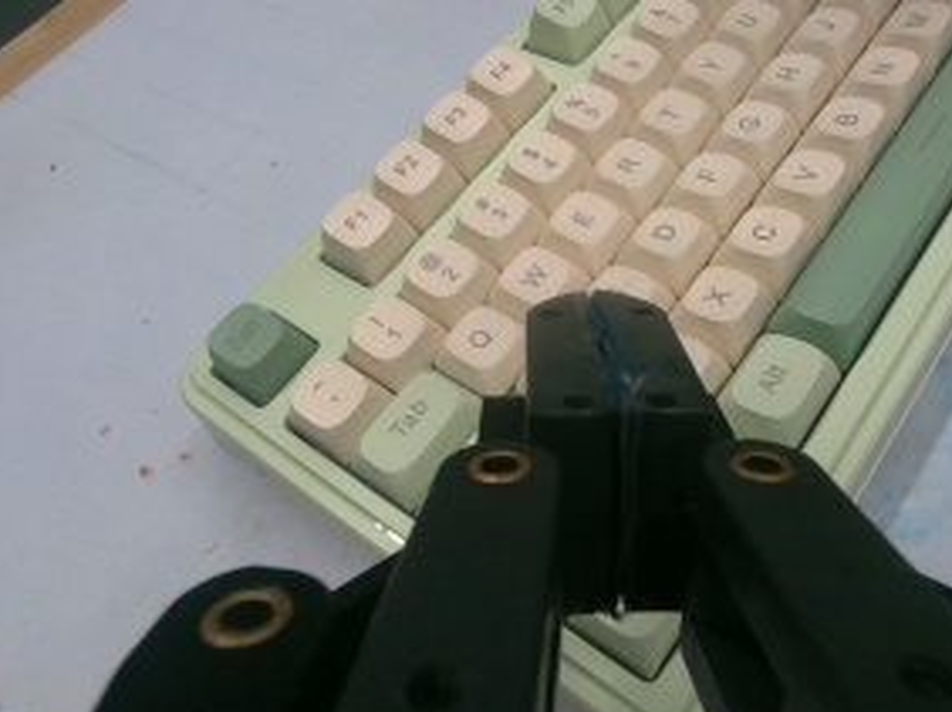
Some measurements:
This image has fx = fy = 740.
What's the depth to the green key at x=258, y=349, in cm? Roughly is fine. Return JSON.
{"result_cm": 16}
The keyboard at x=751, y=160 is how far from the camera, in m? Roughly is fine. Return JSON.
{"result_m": 0.17}
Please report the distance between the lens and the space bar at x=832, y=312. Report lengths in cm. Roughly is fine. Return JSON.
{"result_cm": 14}
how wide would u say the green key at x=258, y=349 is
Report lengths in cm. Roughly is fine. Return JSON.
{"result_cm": 2}
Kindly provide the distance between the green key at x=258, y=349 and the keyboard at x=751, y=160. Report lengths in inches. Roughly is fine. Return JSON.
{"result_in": 5}
